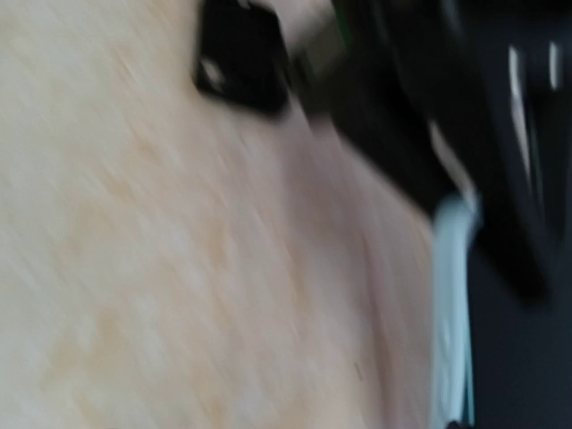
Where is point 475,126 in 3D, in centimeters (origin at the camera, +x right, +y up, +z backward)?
(4.6, 2.1, -10.3)

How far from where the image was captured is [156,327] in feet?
0.676

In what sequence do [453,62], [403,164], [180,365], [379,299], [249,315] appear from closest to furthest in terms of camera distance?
1. [453,62]
2. [403,164]
3. [180,365]
4. [249,315]
5. [379,299]

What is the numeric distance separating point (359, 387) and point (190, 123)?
0.626 ft

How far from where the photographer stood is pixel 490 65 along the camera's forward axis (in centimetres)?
9.6

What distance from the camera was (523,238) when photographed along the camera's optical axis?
11.4 centimetres

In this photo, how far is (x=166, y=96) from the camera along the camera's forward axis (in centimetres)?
29.0

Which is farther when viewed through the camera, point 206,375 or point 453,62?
point 206,375

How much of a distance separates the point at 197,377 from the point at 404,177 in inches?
5.33

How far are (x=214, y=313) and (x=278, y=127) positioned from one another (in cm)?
15.8

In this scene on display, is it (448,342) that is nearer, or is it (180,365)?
(448,342)

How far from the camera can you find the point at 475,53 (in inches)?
3.67

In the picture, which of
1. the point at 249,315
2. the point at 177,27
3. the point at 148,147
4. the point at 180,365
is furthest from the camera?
the point at 177,27

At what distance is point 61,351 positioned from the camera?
178 mm

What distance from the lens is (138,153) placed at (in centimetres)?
25.4

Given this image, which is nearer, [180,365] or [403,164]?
[403,164]

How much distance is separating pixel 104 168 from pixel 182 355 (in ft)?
0.355

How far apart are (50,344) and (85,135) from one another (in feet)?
0.390

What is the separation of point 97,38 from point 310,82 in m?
0.211

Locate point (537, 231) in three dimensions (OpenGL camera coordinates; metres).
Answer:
(0.070, -0.005, -0.115)

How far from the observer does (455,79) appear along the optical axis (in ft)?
0.321

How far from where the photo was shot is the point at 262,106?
1.080ft

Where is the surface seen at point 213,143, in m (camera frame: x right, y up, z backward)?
(-0.044, 0.046, -0.288)
